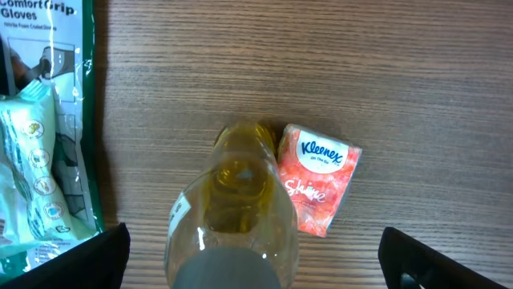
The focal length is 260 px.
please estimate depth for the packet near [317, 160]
Roughly 178 mm.
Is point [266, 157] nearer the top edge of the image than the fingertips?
Yes.
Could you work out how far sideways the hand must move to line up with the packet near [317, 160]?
Right 43 mm.
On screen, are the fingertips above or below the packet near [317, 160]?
Below.
